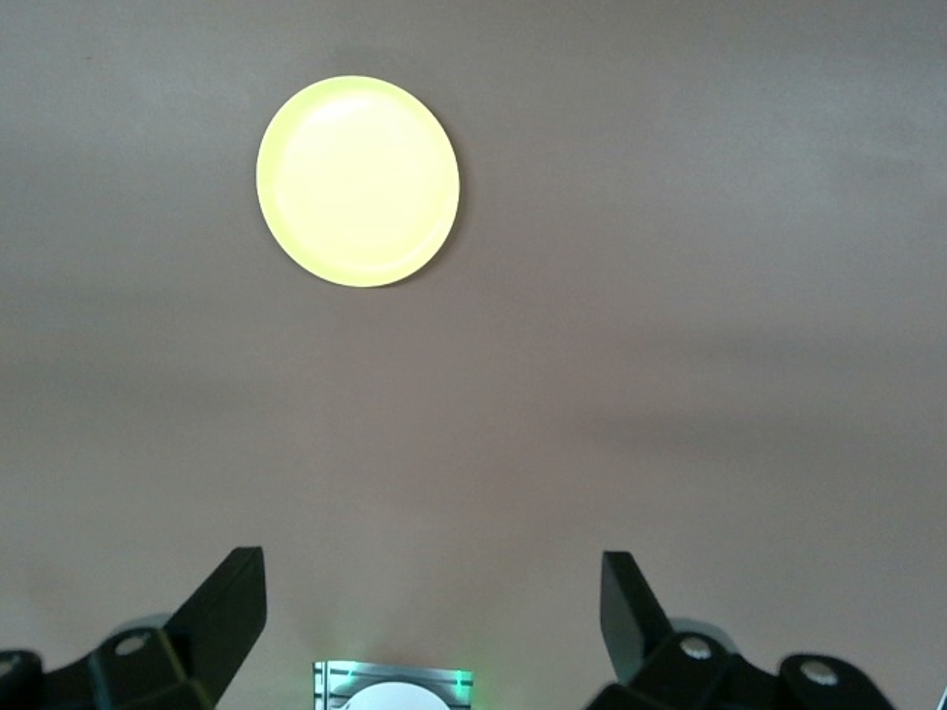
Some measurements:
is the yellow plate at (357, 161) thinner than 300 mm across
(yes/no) Yes
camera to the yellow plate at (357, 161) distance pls 526 mm
